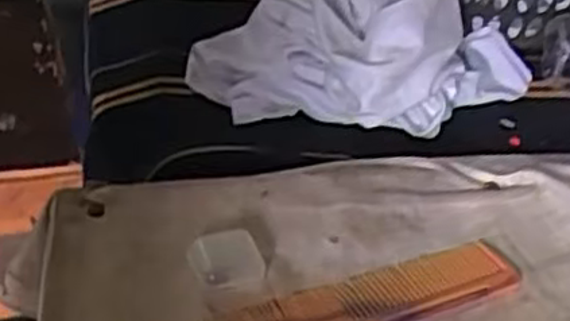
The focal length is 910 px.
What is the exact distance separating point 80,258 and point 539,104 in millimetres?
384

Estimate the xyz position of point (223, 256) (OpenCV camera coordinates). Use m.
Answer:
(-0.031, 0.049, 0.463)

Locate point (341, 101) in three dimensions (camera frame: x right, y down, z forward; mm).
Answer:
(39, -41, 631)

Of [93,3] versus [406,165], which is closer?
[406,165]

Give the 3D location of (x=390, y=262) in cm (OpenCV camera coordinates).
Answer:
(5.7, 5.5, 48.9)

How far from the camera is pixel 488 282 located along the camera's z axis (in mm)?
473

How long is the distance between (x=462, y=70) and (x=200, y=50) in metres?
0.19

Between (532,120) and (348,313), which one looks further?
(532,120)

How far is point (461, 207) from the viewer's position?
0.52 m

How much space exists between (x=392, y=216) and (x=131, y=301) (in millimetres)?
154

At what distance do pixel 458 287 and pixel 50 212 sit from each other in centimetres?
22.7

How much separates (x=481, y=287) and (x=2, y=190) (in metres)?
0.86

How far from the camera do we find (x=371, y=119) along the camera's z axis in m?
0.62

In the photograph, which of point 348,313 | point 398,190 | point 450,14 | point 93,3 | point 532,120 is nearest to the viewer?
point 348,313

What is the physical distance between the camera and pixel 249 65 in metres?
0.66

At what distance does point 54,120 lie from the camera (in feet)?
4.13

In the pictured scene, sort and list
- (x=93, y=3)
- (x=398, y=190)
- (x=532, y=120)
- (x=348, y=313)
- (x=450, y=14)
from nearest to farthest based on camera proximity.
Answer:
(x=348, y=313) → (x=398, y=190) → (x=450, y=14) → (x=532, y=120) → (x=93, y=3)

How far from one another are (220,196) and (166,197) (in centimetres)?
3.0

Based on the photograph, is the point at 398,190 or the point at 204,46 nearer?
the point at 398,190

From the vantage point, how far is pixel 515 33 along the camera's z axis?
712mm

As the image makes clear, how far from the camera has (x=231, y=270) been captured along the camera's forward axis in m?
0.46

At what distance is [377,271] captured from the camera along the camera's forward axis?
481 millimetres

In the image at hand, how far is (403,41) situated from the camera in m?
0.60
